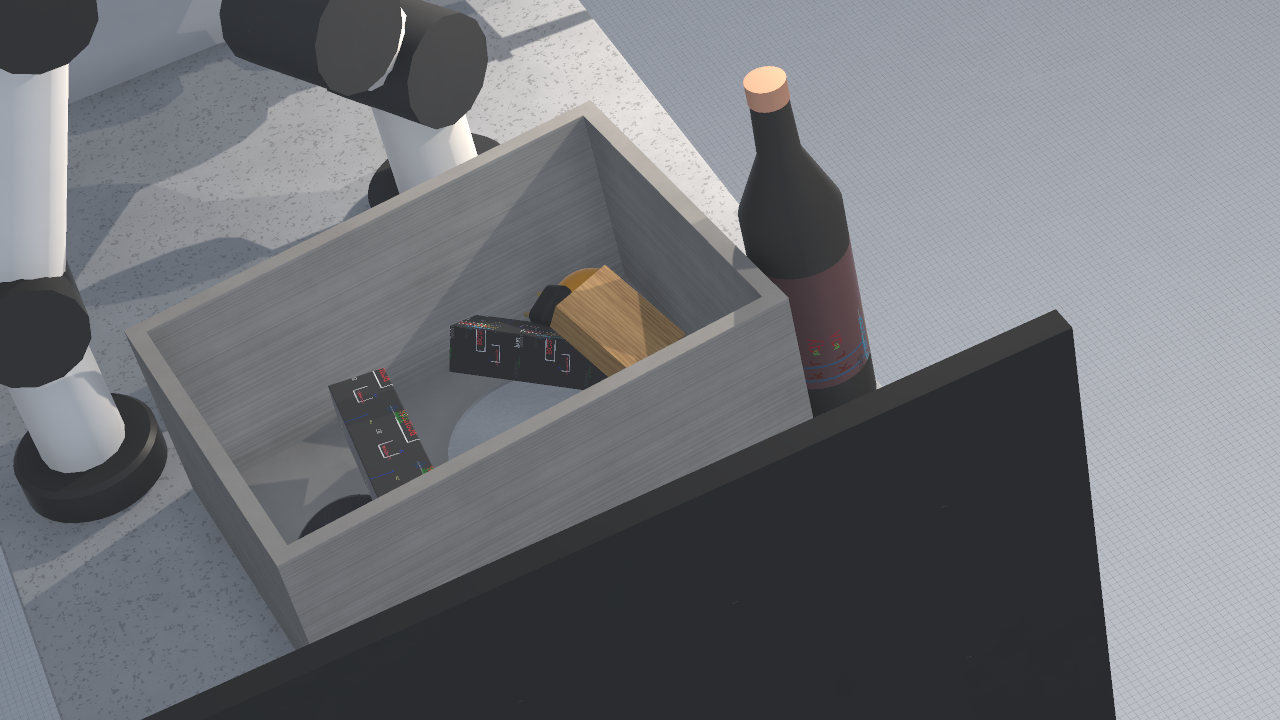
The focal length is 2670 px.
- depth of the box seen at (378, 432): 193 cm
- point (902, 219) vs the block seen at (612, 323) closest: The block seen at (612, 323)
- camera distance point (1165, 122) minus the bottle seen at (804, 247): 167 cm
